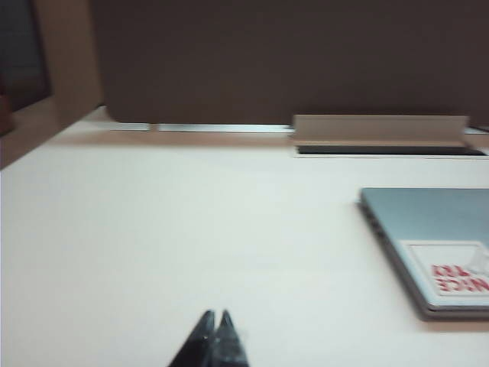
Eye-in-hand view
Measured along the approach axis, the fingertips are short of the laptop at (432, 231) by 26.4 centimetres.
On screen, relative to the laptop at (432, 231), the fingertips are lower.
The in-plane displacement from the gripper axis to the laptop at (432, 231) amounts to 21.6 centimetres right and 16.3 centimetres down.
